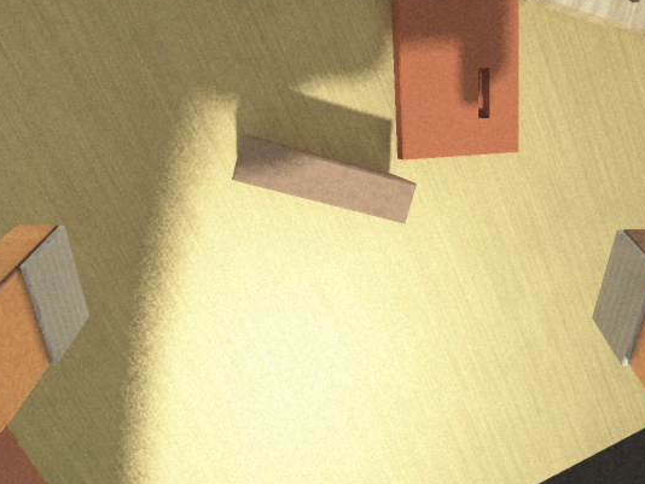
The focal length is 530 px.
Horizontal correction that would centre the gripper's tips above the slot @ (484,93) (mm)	78
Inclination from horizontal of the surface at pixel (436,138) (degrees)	0
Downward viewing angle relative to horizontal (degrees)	76
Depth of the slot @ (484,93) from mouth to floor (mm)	7
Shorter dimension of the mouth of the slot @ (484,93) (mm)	5
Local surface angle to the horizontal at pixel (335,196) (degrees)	1
